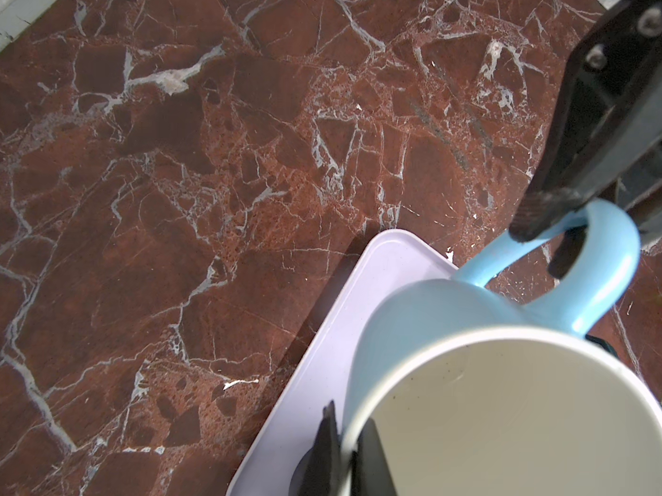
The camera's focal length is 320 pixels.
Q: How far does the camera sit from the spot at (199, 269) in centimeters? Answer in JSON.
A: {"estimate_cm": 27.0}
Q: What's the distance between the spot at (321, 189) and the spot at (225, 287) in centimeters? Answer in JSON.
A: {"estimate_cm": 11.7}
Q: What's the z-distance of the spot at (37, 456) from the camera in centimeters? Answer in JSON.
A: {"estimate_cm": 23.3}
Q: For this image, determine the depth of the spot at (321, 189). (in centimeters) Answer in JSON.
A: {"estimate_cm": 29.9}
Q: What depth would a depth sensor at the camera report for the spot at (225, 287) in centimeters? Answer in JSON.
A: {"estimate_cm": 27.1}
